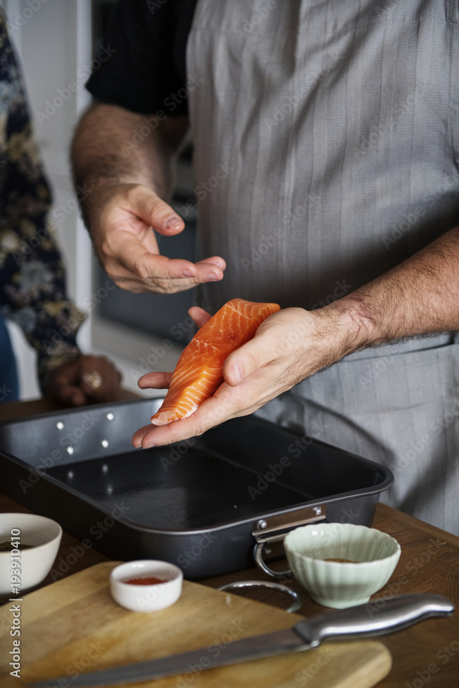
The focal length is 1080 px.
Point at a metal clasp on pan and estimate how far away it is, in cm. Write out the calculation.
Position in the image: (279, 531)
Edges: (254, 559), (325, 505)
Size in the image = √((325 - 254)² + (559 - 505)²) = 89 px
Actual size ≈ 7.2 cm
Depth = focal length × actual size / size in the image = 1080 × 7.2 / 89 = 87.4 cm
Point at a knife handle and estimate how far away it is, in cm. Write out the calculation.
Position in the image: (373, 618)
Edges: (297, 633), (451, 603)
Size in the image = √((451 - 297)² + (633 - 603)²) = 157 px
Actual size ≈ 11.0 cm
Depth = focal length × actual size / size in the image = 1080 × 11.0 / 157 = 75.7 cm
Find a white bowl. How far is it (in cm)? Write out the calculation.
Position in the image: (341, 574)
Edges: (286, 556), (395, 565)
Size in the image = √((395 - 286)² + (565 - 556)²) = 109 px
Actual size ≈ 8.4 cm
Depth = focal length × actual size / size in the image = 1080 × 8.4 / 109 = 83.2 cm
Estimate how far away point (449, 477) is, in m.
1.127
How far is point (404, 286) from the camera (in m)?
0.991
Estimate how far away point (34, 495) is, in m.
0.958
